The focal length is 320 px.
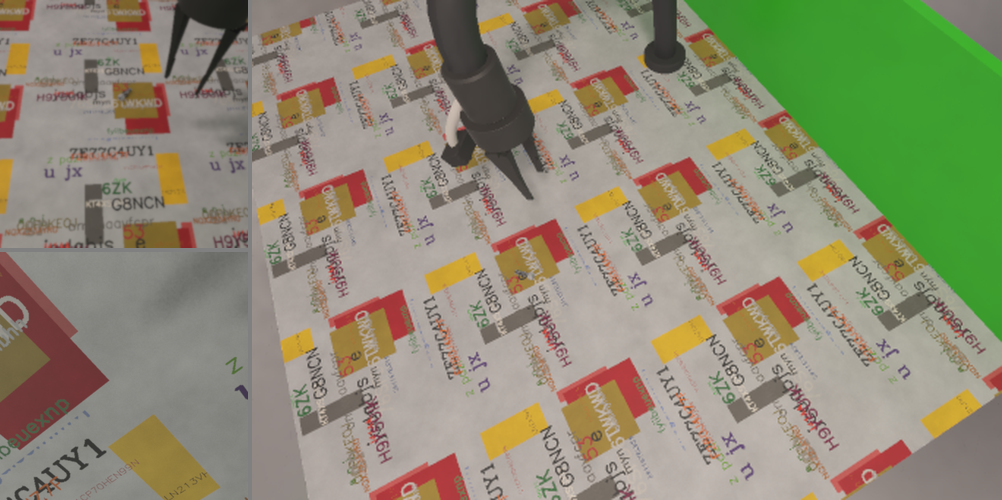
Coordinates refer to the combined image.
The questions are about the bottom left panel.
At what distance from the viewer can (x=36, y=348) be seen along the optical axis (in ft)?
0.626

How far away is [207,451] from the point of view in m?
0.244

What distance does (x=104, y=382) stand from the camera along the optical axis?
20.7cm

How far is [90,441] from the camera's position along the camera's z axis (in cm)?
22.6

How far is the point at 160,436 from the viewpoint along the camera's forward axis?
0.761 ft

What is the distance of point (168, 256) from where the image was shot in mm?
181

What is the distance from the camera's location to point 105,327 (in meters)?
0.192

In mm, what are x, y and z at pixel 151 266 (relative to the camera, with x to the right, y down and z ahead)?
(15, -61, 182)

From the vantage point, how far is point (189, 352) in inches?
8.17

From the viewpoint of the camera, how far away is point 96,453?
231mm
